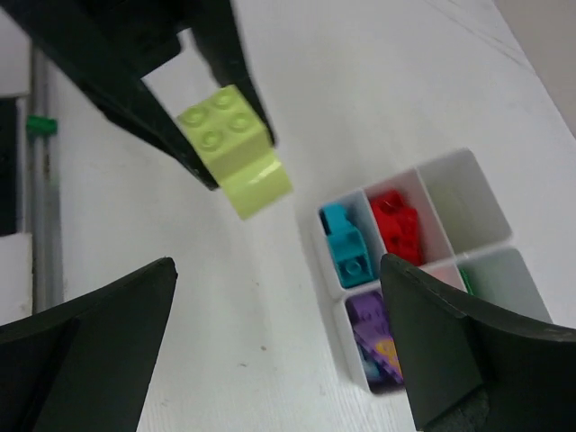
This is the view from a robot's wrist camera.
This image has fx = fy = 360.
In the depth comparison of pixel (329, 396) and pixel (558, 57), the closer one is pixel (329, 396).
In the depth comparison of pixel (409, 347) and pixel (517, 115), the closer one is pixel (409, 347).
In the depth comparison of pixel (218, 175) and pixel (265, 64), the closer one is pixel (218, 175).
